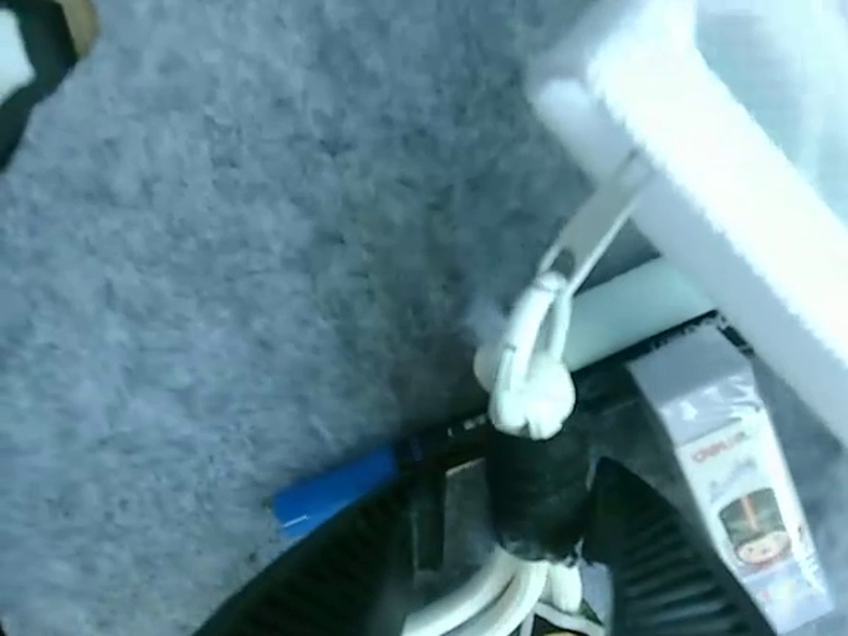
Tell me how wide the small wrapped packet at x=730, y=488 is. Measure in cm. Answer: Around 1.6cm.
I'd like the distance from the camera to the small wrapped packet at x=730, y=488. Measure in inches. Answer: Around 4.3in.
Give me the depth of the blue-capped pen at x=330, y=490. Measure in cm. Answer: Around 12.4cm.
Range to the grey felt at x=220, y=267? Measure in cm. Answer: Around 11.5cm.
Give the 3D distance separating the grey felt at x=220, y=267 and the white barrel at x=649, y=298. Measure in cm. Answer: Around 7.4cm.
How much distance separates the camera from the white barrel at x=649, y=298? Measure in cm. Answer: Around 11.1cm.
